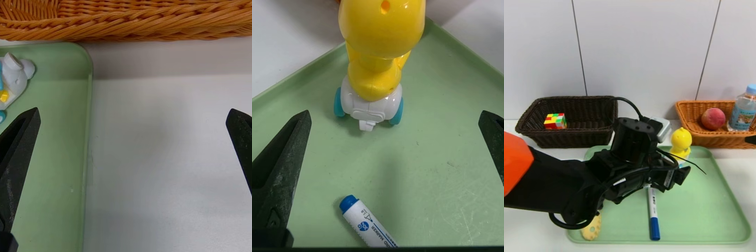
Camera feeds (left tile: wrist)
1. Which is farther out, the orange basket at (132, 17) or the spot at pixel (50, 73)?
The spot at pixel (50, 73)
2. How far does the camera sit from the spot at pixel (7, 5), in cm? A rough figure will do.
21 centimetres
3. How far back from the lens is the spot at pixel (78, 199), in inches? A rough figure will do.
10 inches
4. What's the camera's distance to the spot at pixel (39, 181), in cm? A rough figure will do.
26 centimetres
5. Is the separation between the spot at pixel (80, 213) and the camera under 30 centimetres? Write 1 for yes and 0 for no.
1
